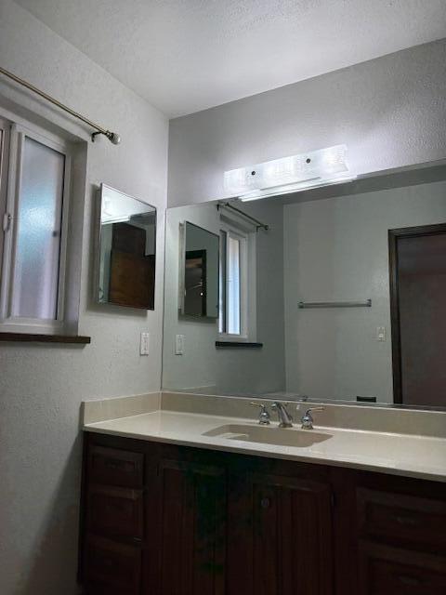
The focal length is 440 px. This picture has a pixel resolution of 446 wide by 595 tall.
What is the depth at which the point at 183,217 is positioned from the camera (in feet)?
8.00

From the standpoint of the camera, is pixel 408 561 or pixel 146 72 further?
pixel 146 72

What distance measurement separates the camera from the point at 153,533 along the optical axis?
1.70 metres

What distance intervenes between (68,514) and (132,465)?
1.22ft

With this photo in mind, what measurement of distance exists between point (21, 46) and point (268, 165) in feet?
3.76

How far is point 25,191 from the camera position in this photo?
1837 mm

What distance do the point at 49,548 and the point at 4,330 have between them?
89cm

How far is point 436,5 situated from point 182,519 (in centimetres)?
215

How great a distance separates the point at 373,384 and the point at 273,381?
459mm

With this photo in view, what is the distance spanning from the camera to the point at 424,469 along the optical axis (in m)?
1.24

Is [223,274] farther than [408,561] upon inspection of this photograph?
Yes

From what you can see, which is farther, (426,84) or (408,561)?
(426,84)

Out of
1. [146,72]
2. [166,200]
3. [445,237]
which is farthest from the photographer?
[166,200]

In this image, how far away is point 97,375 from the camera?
201cm

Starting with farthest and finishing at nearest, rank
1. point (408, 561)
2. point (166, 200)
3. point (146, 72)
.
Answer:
point (166, 200)
point (146, 72)
point (408, 561)

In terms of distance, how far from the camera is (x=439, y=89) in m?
1.84

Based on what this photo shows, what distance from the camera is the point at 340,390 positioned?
1947mm

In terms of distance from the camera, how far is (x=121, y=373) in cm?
214

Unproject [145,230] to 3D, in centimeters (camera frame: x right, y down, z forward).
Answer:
(-40, -35, 229)

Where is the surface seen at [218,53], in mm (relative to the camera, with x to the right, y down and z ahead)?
(-19, -1091, 1967)

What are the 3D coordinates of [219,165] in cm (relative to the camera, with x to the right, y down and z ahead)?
(-2, -71, 236)

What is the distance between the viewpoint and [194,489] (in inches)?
64.0

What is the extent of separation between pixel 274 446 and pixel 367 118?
4.82 ft
